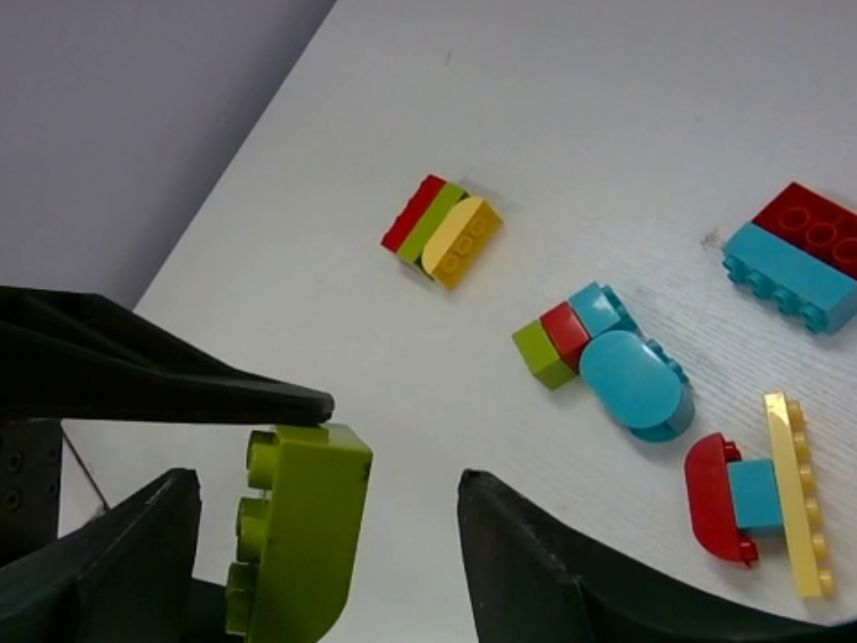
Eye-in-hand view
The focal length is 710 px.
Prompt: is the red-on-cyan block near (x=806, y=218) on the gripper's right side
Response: Yes

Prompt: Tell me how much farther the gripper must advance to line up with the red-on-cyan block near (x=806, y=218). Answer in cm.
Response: Approx. 22.2 centimetres

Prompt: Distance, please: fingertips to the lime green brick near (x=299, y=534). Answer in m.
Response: Approx. 0.013 metres

